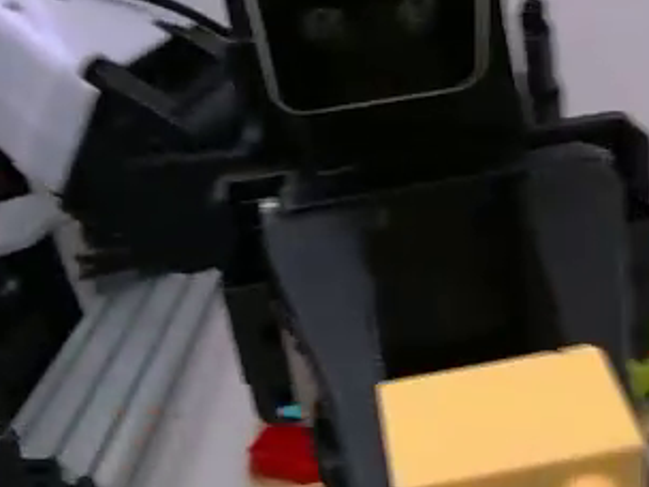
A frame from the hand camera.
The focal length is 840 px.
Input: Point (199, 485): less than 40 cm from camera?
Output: No.
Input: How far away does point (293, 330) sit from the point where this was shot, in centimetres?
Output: Approx. 16 cm.
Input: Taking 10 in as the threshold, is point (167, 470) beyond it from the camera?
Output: Yes.
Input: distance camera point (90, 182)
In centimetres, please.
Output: Approx. 28 cm.
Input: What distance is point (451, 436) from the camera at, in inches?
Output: Approx. 4 in.
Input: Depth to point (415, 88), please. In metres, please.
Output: Approx. 0.17 m.
